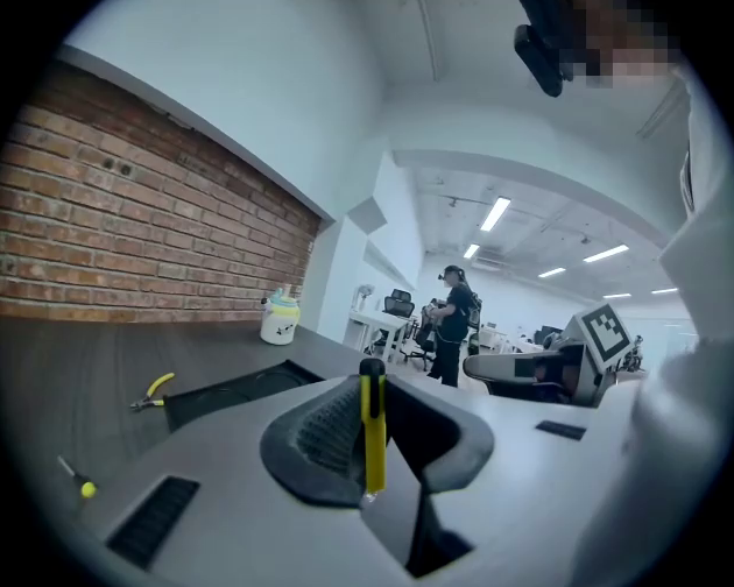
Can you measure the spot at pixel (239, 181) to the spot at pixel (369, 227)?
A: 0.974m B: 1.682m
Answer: A
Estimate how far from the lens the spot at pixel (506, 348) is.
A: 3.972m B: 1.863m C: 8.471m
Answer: A
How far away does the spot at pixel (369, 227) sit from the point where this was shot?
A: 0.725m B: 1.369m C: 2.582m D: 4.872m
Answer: B
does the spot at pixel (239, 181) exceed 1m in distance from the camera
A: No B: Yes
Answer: A
